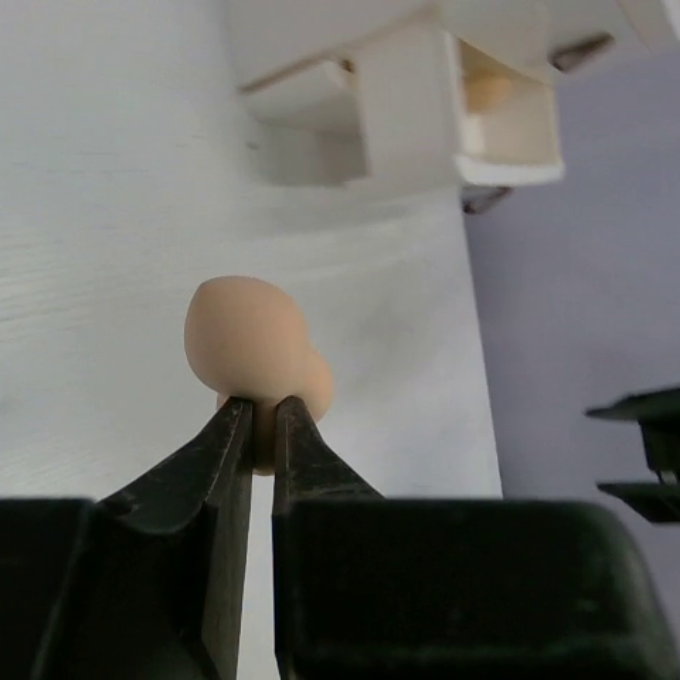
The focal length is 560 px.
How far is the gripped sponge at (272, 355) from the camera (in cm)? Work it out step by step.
Physical span ~ 2.9 cm
Endpoints: (215, 391), (308, 333)
Span in pixels = sqrt((308 - 215)**2 + (391 - 333)**2) = 110 px
Distance from the camera = focal length * physical span / span in pixels = 560 * 2.9 / 110 = 14.8 cm
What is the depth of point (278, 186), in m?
0.43
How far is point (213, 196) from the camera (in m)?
0.38
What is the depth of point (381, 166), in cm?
34.5
